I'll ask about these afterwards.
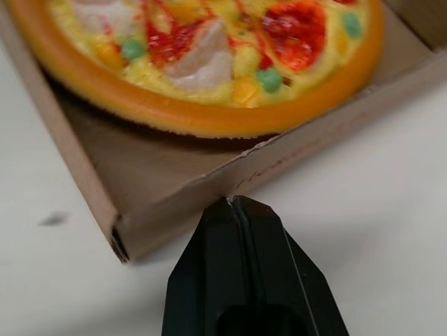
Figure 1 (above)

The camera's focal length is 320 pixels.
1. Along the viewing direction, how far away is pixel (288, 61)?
Close to 13.3 centimeters.
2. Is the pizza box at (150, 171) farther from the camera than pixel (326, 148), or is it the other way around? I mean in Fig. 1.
Pixel (326, 148) is deeper.
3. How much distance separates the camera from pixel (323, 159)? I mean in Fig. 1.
That's 15.1 centimeters.
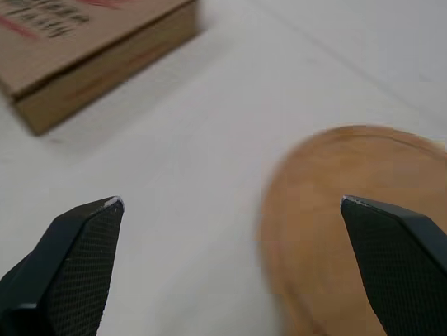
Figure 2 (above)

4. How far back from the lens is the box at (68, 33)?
Approximately 24.3 centimeters.
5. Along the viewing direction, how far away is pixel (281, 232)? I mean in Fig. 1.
Maybe 7.2 centimeters.
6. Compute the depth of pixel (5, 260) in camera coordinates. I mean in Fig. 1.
That's 10.9 centimeters.
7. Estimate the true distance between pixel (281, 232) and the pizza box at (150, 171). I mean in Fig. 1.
Approximately 6.7 centimeters.
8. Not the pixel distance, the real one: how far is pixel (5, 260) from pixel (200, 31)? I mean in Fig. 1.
~10.9 centimeters
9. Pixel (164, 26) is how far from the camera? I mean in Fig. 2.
27.4 centimeters, roughly.
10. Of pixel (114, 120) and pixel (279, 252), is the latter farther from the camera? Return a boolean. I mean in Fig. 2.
false
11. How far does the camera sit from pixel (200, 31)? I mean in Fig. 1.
Maybe 12.5 centimeters.
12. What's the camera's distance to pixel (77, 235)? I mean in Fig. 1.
That's 11.7 centimeters.
